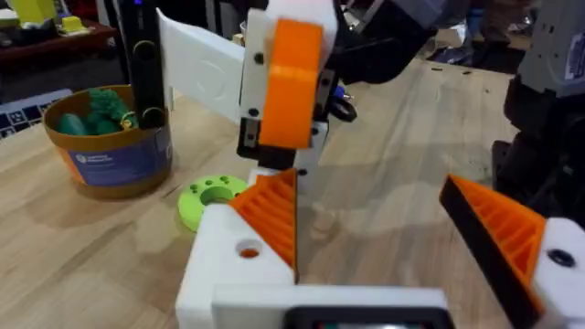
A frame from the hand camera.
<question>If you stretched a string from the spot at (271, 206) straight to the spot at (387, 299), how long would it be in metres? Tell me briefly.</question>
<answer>Close to 0.080 m.</answer>
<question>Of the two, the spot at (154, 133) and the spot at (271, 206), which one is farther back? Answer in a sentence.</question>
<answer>I think the spot at (154, 133).</answer>
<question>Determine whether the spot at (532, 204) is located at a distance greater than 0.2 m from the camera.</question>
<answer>Yes</answer>
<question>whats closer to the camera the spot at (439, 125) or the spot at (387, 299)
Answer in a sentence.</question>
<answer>The spot at (387, 299) is closer.</answer>
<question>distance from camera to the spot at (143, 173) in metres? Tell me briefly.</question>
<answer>Somewhere near 0.405 m.</answer>
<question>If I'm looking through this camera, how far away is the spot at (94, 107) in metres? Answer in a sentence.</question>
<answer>The camera is 0.429 m from the spot at (94, 107).</answer>
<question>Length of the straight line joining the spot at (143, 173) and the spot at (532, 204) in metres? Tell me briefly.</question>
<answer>Roughly 0.464 m in a straight line.</answer>
